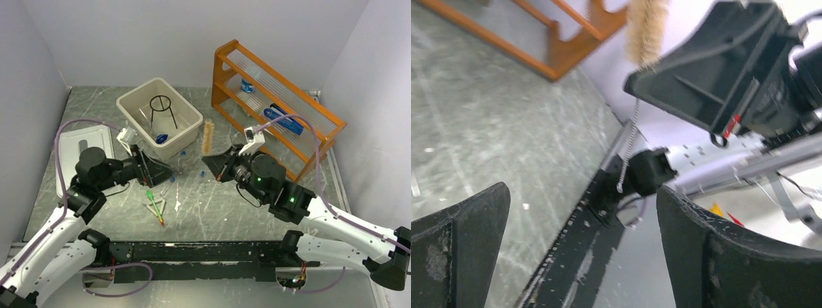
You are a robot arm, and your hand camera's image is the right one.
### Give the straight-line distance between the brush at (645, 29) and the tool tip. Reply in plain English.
From the fingertips, the distance to the brush at (645, 29) comes to 10.7 centimetres.

